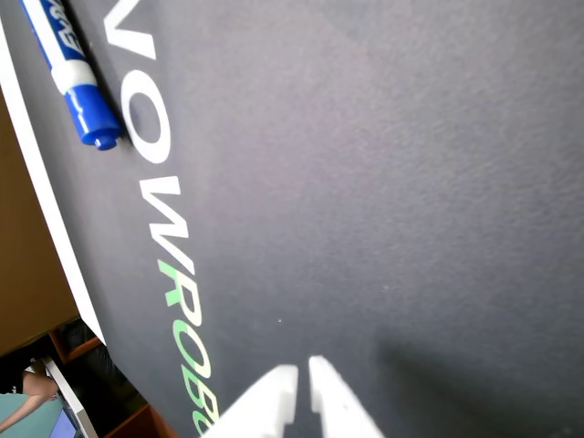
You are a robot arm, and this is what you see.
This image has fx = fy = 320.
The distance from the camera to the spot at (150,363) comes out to 264 mm.
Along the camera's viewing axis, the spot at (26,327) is 439 mm out.
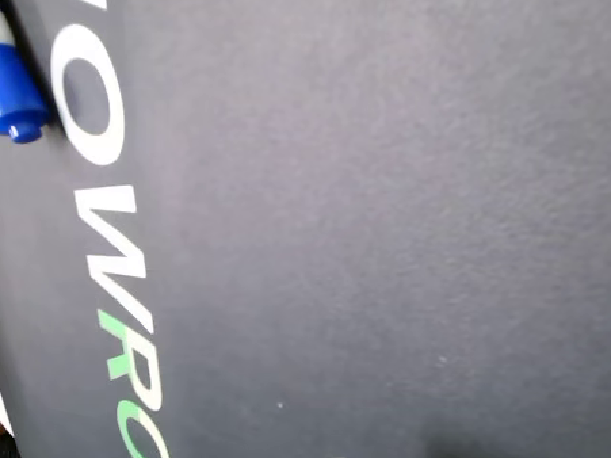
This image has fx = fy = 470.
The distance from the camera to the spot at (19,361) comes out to 268 mm.
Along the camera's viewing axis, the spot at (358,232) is 89 mm out.
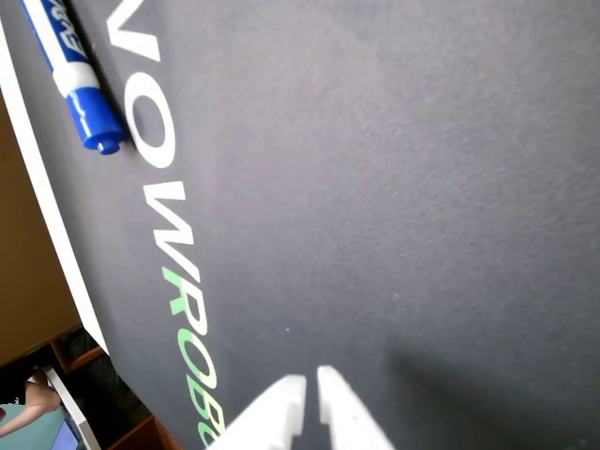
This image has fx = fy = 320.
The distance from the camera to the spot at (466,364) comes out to 79 mm.
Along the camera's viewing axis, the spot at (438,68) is 62 mm out.
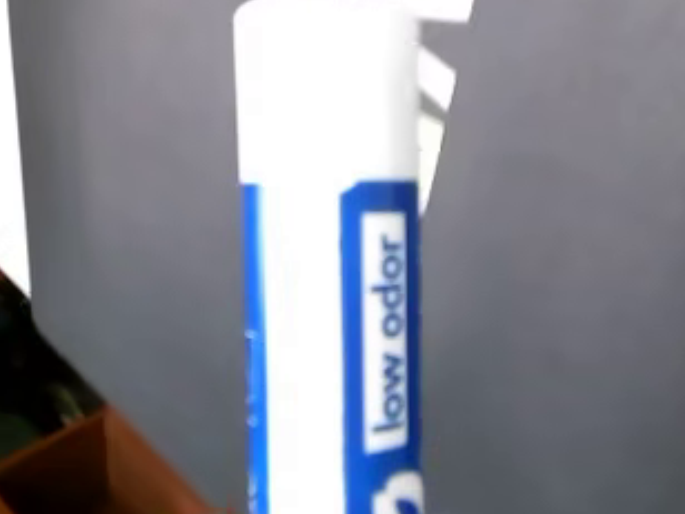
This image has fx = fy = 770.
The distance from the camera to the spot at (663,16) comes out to 135 mm.
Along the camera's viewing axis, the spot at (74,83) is 290 mm out.
